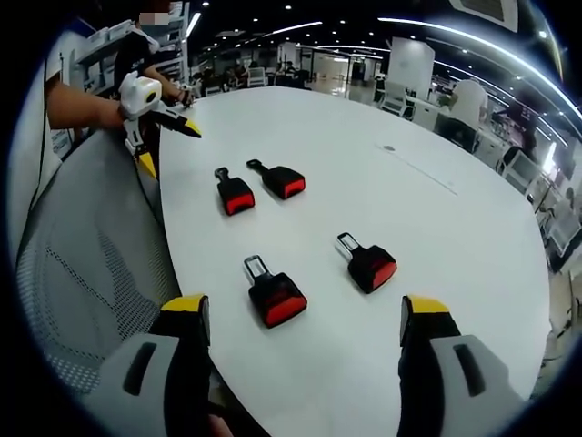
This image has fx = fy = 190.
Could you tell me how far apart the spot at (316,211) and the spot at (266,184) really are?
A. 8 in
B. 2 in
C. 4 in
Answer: C
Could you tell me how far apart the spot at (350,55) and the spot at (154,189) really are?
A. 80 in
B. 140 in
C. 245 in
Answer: C
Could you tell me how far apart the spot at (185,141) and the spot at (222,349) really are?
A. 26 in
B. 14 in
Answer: A
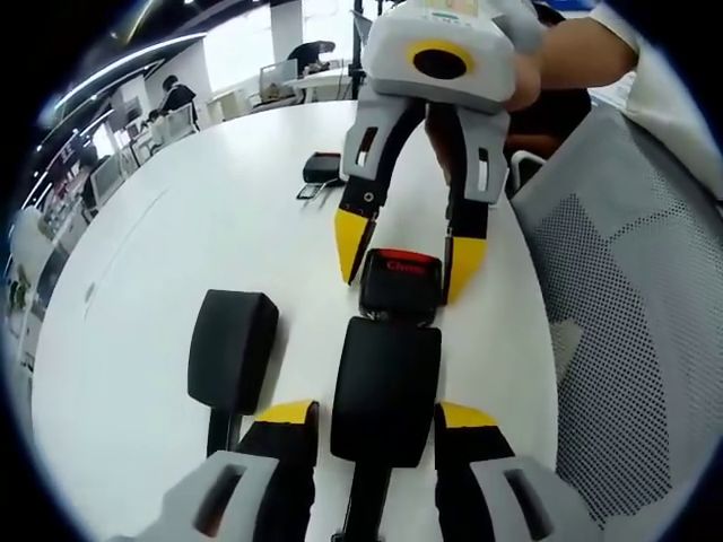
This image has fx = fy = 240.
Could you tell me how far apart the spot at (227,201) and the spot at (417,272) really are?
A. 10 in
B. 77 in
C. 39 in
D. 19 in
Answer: A
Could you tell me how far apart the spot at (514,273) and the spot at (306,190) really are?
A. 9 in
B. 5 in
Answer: A
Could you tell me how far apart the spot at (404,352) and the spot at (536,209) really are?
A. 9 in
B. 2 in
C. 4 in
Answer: A
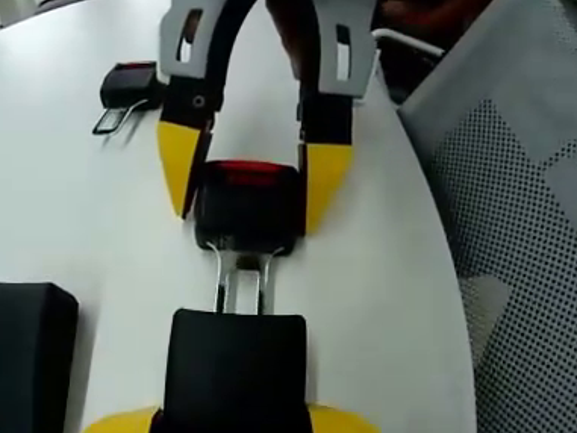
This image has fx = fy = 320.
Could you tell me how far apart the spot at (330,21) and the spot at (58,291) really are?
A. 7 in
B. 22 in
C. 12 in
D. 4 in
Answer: A
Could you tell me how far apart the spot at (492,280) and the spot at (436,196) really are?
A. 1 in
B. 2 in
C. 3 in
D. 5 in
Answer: C
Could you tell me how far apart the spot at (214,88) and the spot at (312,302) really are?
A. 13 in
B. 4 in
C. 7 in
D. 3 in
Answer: B
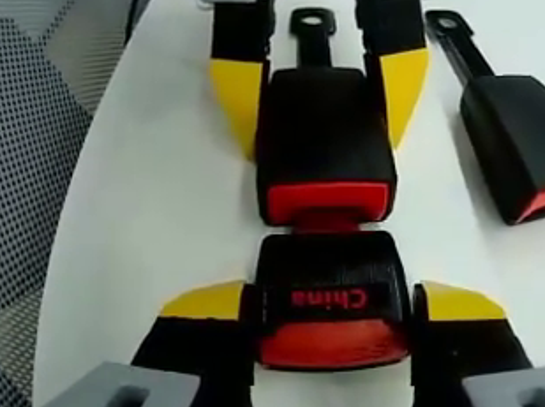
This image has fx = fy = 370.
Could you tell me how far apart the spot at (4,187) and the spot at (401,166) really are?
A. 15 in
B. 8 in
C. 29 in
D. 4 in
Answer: B
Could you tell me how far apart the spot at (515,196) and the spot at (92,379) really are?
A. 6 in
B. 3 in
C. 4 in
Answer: A
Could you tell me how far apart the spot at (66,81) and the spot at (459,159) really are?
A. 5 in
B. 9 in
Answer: B
